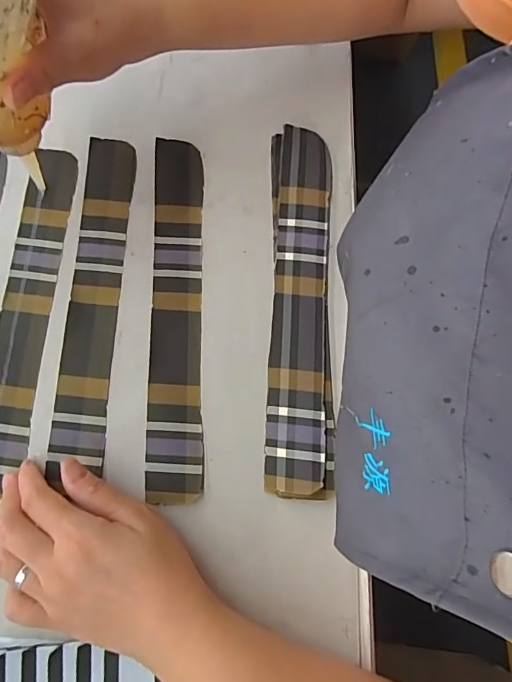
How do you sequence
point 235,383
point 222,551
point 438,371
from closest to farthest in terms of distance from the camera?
point 438,371, point 222,551, point 235,383

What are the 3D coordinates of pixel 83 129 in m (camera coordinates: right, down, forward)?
(-0.136, -0.165, 0.328)

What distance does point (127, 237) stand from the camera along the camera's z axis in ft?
1.051

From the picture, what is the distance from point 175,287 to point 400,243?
16.2cm

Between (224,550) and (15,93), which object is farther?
(224,550)

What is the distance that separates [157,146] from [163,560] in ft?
0.937

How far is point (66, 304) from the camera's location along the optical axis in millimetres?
302

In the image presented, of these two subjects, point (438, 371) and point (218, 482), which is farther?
point (218, 482)

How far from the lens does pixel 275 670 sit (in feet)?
0.785

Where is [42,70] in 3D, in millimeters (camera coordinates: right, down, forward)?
(-112, -141, 215)

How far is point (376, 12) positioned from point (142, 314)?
0.266 meters

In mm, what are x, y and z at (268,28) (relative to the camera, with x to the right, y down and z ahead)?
(6, -217, 307)

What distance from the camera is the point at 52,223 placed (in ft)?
1.039

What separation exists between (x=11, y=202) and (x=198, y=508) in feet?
0.857

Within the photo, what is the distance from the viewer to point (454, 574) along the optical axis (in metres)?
0.187

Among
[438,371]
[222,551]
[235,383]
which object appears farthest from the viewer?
[235,383]

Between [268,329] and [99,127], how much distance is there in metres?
0.205

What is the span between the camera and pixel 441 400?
19.5cm

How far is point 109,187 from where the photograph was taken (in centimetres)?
32.8

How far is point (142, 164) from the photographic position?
33.2 cm

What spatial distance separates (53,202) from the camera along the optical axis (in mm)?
322

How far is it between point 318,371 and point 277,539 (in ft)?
0.360

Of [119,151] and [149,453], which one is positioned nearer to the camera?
[149,453]
